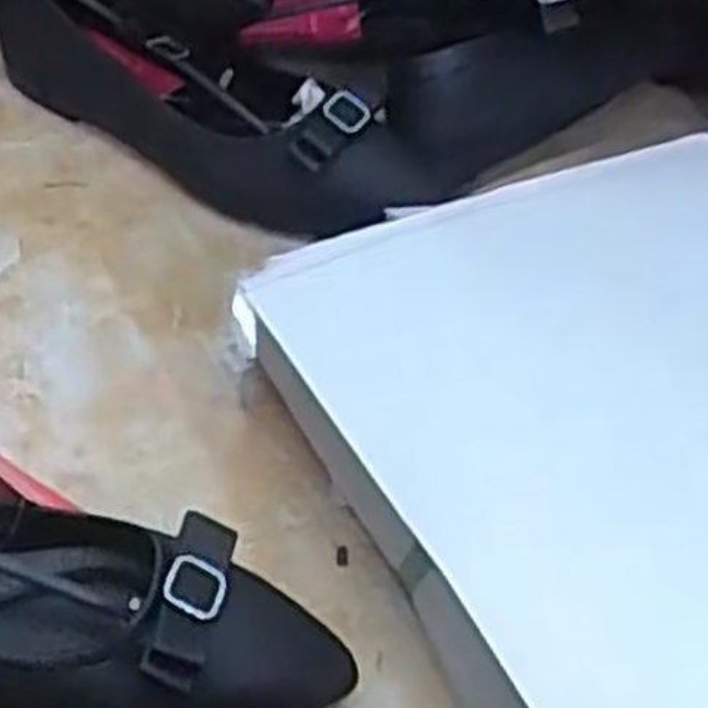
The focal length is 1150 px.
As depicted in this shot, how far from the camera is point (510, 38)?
611 millimetres

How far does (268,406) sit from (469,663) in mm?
150

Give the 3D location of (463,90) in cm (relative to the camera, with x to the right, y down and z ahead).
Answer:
(5.3, -13.4, 60.5)

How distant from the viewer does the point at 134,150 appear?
608mm

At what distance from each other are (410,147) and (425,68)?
40 millimetres

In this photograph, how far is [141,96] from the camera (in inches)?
23.49

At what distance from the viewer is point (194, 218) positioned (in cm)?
58.4

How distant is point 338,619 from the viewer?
451 mm

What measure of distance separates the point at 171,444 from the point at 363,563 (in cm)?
9.7

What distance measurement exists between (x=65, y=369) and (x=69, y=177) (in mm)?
133

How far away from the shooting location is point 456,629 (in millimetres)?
429

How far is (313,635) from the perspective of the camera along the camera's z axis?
41.7 cm

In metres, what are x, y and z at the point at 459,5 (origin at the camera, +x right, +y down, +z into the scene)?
(0.056, -0.195, 0.667)

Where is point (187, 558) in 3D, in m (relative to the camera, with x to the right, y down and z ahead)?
(-0.058, 0.071, 0.390)

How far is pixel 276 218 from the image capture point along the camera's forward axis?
59.1 centimetres

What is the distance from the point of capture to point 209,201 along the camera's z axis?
59.3 centimetres

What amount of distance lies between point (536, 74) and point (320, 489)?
265 mm

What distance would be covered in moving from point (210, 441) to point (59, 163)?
7.74 inches
